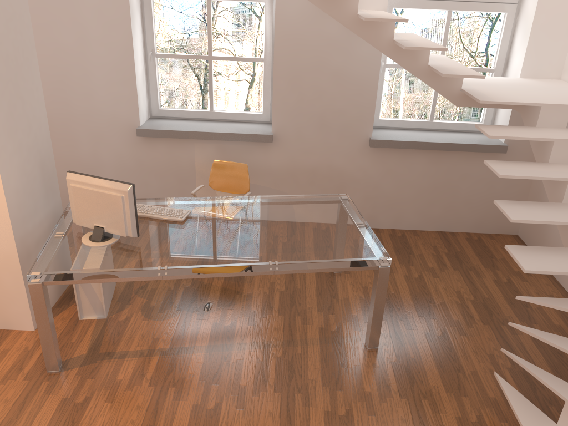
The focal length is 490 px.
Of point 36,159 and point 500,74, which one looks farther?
point 500,74

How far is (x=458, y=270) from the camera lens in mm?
4560

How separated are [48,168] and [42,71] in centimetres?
152

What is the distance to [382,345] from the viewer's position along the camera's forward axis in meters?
3.56

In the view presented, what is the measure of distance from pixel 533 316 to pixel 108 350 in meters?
3.28

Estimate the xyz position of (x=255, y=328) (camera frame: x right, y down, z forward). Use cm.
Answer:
(-21, 87, 368)

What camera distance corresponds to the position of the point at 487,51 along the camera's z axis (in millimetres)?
6480

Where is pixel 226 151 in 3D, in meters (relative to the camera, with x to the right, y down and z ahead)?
(-0.58, -0.62, 4.95)

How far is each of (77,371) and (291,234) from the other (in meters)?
1.67

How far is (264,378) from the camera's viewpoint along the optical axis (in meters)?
3.22

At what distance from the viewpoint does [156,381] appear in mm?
3163

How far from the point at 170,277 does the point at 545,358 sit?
8.81 feet

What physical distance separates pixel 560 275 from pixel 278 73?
3162 mm

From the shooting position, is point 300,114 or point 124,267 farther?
point 300,114

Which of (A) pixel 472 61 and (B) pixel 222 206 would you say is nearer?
(B) pixel 222 206

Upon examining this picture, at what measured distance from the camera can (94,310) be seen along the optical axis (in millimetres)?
3699

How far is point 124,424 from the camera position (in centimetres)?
285

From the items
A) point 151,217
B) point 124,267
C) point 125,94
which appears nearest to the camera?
point 124,267

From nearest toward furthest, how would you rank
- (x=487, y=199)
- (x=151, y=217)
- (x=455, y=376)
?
(x=455, y=376)
(x=151, y=217)
(x=487, y=199)

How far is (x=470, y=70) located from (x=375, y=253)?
1637mm

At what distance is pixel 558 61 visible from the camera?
4.51 meters

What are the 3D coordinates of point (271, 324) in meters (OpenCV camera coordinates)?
(-0.09, 0.85, 3.73)

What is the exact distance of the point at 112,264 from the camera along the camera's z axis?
3.02 metres
